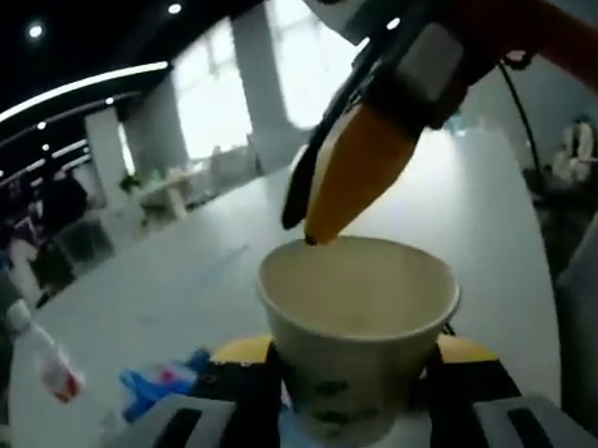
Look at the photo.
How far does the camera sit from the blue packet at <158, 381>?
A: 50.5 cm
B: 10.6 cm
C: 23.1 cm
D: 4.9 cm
C
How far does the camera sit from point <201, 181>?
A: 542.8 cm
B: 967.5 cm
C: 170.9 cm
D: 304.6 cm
D
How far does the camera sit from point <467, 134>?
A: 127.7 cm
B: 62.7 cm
A
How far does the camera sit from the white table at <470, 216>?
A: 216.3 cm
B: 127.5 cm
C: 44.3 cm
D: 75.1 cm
C
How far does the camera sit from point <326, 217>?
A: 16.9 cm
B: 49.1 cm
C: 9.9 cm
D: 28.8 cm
C
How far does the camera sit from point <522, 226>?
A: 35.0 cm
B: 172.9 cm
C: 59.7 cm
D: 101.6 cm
A
